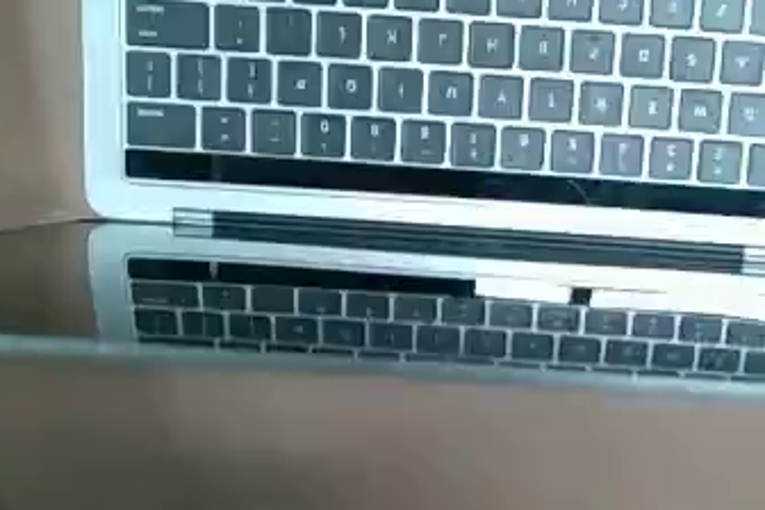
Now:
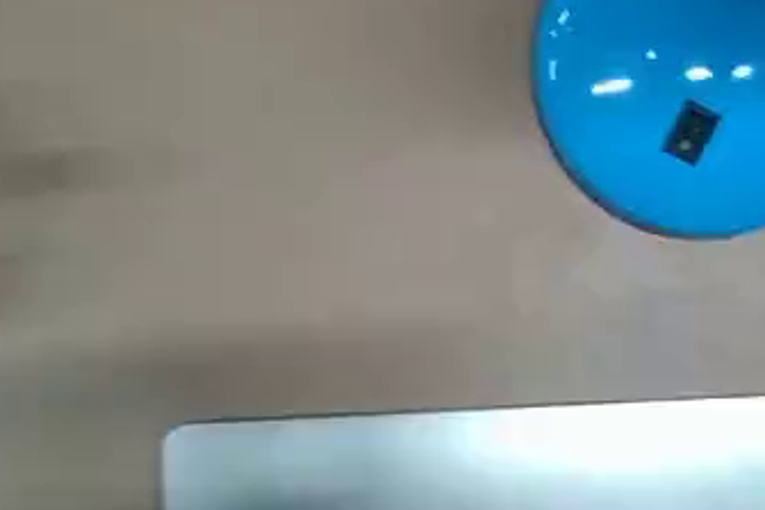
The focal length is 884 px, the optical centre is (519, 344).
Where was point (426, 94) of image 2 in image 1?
out of view
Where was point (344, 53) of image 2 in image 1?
out of view
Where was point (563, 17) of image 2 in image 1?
out of view
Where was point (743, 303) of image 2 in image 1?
out of view
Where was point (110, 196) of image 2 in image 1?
out of view
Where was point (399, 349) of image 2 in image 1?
out of view
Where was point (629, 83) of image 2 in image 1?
out of view
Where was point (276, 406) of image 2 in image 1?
out of view
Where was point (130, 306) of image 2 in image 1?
out of view
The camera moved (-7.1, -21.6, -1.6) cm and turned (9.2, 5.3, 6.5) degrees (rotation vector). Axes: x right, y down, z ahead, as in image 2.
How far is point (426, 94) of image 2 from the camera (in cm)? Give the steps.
Same point in image 1: out of view, so can't triangulate
Estimated depth: about 34.9 cm
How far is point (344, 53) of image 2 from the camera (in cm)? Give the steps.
Same point in image 1: out of view, so can't triangulate
Estimated depth: about 34.5 cm
